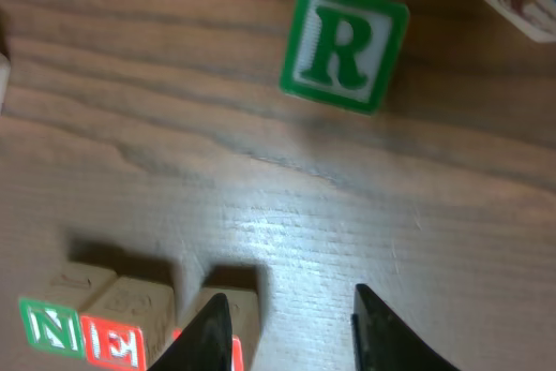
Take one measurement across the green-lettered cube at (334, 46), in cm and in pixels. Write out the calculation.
True size ≈ 2.9 cm
Endpoints: (290, 35), (394, 61)
Apparent size = √((394 − 290)² + (61 − 35)²) = 107 px
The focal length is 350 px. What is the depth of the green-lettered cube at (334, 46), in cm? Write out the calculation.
Depth = focal length × true size / apparent size = 350 × 2.9 / 107 = 9.5 cm
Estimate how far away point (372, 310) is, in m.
0.077
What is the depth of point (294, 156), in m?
0.140
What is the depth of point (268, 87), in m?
0.132
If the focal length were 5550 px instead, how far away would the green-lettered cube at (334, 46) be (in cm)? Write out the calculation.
Depth = focal length × true size / apparent size = 5550 × 2.9 / 107 = 150.4 cm
